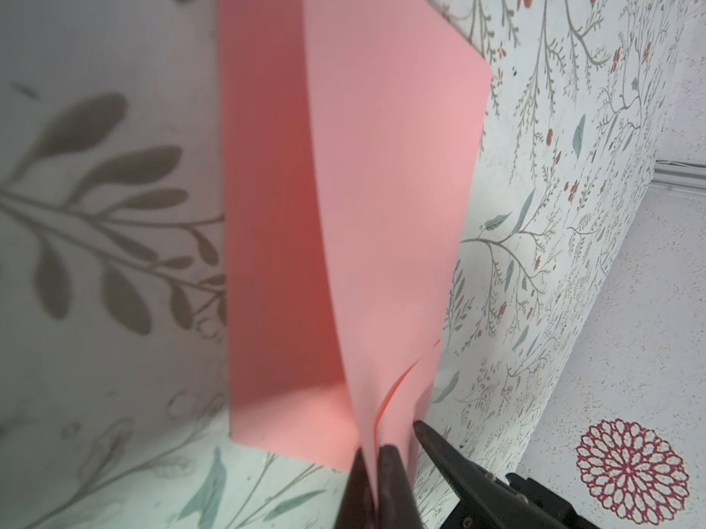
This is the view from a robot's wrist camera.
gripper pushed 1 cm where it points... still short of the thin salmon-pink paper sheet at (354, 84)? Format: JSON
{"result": true}
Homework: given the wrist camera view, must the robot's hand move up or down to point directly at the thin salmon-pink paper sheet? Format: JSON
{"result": "up"}
